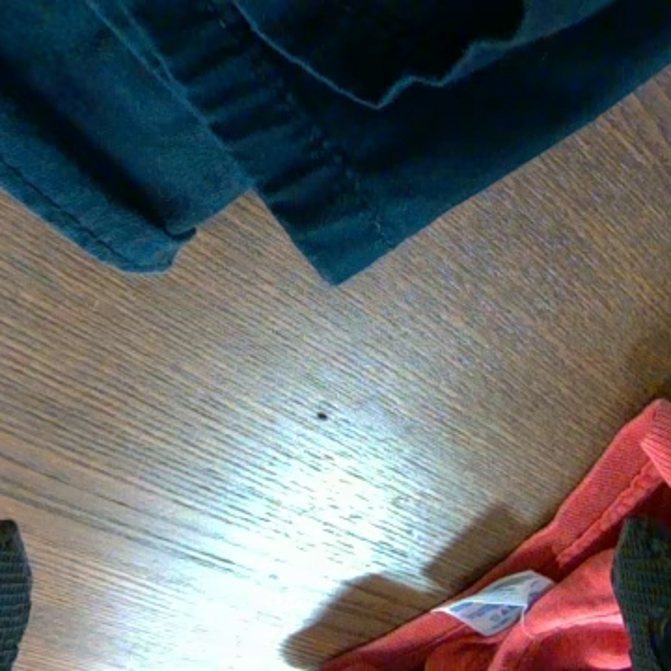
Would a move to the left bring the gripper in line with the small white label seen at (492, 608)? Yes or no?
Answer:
No.
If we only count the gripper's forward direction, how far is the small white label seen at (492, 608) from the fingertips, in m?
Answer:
0.071 metres.
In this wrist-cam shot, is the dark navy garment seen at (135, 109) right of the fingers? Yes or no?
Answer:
No.
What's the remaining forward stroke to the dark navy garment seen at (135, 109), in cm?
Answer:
2.5 centimetres.
